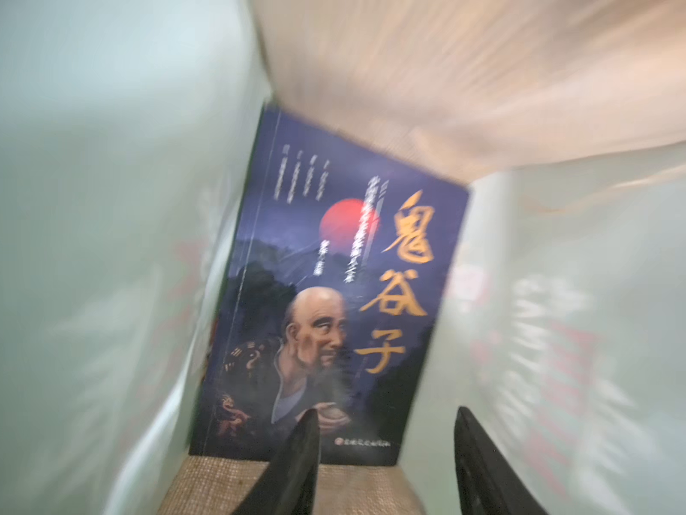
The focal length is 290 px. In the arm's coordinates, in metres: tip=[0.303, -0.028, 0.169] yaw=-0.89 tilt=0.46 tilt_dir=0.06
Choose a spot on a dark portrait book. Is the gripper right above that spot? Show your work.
Dark portrait book: at (331, 290)
Spot straight below the gripper: (341, 317)
Gap right in the picture ≈ -0.007 m
Gap up in the picture ≈ 0.018 m
Picture right, in the arm's axes = (cos(yaw), sin(yaw)) = (cos(-0.89), sin(-0.89)) = (0.629, -0.777)
Picture up, in the arm's axes = (-sin(yaw), cos(yaw)) = (0.777, 0.629)
Move = gap right × picture right + gap up × picture up = -0.007 × (0.629, -0.777) + 0.018 × (0.777, 0.629) = (0.010, 0.017) m
Target = tip + move = (0.303, -0.028) + (0.010, 0.017) = (0.313, -0.011) m
Distance to move = √(0.010² + 0.017²) = 0.01972 m
Lined up (within 0.02 m)? 0.01972 < 0.02, so yes
